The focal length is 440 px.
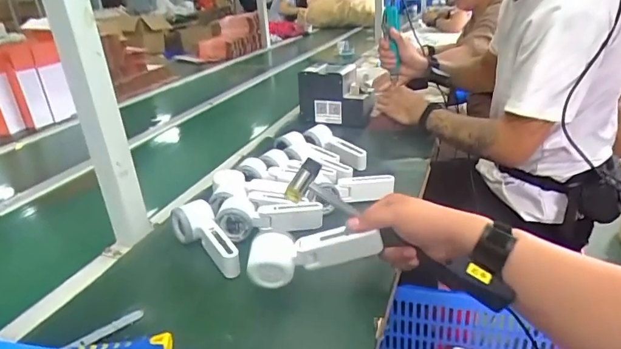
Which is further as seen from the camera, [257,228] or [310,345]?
[257,228]

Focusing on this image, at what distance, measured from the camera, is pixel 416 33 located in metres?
2.132

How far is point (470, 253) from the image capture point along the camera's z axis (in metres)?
0.498

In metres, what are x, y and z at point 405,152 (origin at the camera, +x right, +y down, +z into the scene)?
(0.214, -0.050, 0.987)

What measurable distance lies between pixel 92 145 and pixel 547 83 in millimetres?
762

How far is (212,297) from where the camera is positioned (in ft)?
1.935

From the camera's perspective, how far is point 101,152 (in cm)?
62.7

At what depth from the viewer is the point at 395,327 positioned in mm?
1129

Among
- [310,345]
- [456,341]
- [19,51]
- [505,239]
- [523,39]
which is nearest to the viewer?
[505,239]

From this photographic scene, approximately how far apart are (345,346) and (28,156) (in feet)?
4.179

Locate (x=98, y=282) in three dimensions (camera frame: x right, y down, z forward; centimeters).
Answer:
(-29.2, 14.8, 60.1)

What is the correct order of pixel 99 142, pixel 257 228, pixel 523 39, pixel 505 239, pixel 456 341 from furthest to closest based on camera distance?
1. pixel 456 341
2. pixel 523 39
3. pixel 257 228
4. pixel 99 142
5. pixel 505 239

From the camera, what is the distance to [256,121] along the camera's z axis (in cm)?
250.8

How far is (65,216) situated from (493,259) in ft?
3.753

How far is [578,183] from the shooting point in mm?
929

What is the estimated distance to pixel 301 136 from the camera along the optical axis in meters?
0.943

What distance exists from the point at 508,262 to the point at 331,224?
0.335 m

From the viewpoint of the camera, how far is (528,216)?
976 mm

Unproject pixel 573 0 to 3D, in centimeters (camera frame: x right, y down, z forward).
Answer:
(44.3, -29.3, 73.7)

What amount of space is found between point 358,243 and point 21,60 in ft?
3.964

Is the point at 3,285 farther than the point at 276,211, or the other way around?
the point at 3,285

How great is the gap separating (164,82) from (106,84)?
1.239 m

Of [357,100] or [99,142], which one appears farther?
[357,100]
